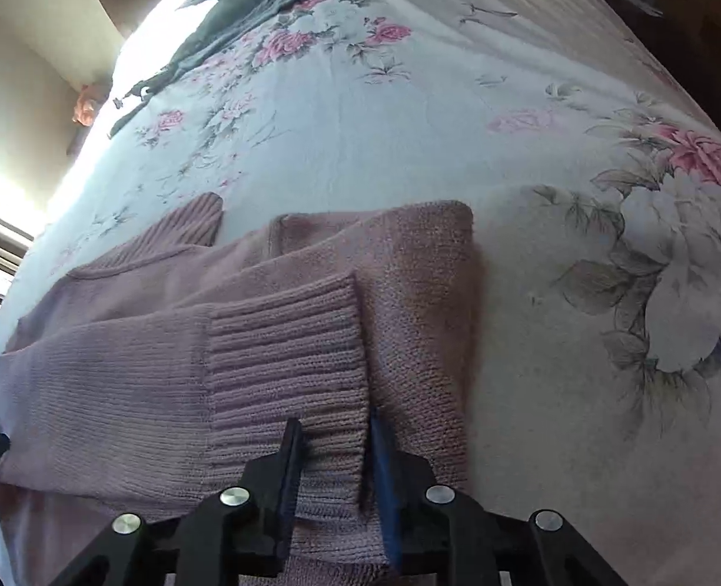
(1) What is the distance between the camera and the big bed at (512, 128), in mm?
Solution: Close to 300 mm.
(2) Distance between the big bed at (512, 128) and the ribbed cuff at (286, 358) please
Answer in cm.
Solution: That's roughly 30.4 cm.
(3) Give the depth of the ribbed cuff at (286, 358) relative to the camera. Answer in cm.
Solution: Close to 13.7 cm.
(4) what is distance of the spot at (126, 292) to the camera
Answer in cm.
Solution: The spot at (126, 292) sits about 22.9 cm away.
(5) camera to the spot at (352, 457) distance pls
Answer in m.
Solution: Roughly 0.109 m.
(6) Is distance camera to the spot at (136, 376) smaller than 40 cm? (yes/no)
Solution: yes
